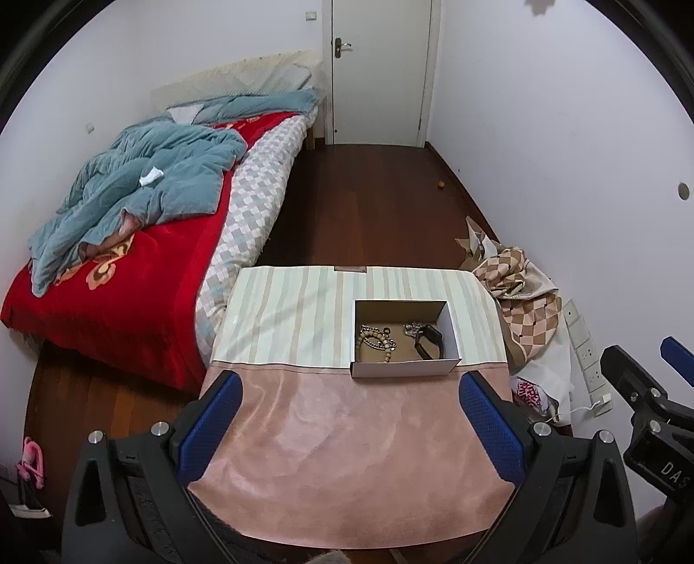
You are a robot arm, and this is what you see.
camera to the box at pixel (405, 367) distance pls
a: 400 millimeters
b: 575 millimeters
a: 400 millimeters
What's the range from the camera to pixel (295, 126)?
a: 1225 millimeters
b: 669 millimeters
a: 1225 millimeters
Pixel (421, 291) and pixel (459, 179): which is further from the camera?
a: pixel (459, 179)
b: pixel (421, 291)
a: pixel (459, 179)
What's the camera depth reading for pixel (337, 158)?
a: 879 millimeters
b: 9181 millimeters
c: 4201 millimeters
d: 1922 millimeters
d: 1922 millimeters
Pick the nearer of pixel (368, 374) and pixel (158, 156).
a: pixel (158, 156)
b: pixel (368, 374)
b: pixel (368, 374)
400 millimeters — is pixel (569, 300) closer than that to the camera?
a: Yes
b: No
b: No
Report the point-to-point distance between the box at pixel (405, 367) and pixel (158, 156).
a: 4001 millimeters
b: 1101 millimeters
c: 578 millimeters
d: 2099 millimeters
b: 1101 millimeters
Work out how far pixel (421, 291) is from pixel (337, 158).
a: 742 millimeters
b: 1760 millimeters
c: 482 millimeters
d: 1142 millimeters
b: 1760 millimeters
